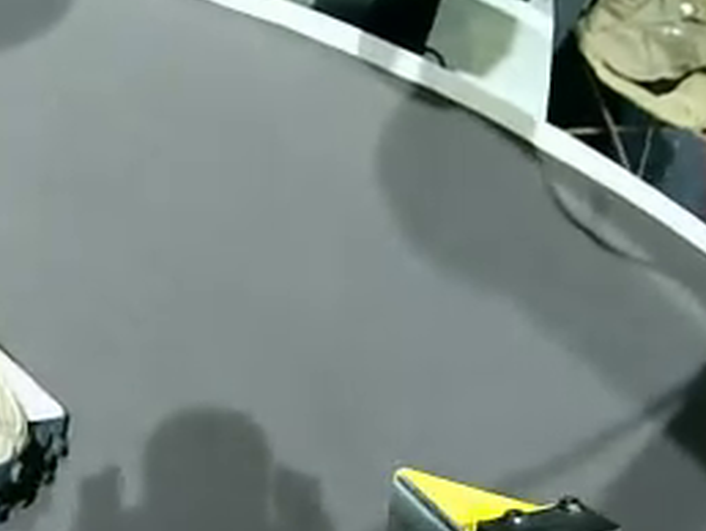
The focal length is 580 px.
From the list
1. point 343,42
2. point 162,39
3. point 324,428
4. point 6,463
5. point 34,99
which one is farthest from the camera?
point 343,42

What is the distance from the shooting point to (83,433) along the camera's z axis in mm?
283

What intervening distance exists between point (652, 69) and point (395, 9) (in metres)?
1.00

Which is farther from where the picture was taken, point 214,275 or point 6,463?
point 214,275

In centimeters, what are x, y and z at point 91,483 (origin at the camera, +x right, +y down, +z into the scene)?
(-13.6, 11.9, 27.4)

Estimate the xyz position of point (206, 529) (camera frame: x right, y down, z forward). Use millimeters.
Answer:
(-73, 143, 282)

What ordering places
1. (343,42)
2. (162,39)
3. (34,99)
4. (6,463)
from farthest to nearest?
(343,42) → (162,39) → (34,99) → (6,463)

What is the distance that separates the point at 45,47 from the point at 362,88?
0.26 m

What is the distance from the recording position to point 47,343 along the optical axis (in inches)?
11.74

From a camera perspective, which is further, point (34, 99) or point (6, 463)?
point (34, 99)

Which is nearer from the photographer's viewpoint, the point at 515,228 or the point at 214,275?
the point at 214,275

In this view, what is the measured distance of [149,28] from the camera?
1.386 ft

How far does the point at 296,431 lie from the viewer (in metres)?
0.32

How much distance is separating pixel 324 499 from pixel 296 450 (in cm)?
3.3

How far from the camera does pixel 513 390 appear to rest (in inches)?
14.52

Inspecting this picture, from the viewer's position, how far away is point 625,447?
37.6 cm

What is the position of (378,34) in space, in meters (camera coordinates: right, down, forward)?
(0.053, -0.351, 0.842)

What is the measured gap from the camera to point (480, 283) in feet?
1.30

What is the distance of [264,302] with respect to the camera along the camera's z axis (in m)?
0.35

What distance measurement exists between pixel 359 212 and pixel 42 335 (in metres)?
0.22

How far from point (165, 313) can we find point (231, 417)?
0.240 feet

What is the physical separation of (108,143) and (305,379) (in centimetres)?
20.7

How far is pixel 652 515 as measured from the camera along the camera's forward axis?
0.36 meters
